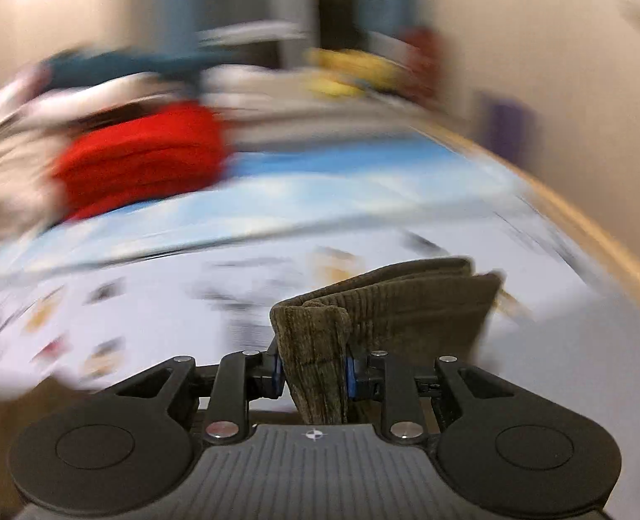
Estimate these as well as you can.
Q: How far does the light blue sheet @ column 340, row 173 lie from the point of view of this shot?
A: It's roughly 89.2 cm from the lens.
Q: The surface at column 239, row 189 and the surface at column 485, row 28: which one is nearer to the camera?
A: The surface at column 239, row 189 is nearer.
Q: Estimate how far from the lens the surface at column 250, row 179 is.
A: It's roughly 86.4 cm from the lens.
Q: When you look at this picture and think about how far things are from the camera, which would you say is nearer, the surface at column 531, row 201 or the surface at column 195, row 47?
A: The nearer one is the surface at column 531, row 201.
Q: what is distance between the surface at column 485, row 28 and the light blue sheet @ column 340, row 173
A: Roughly 106.4 cm.
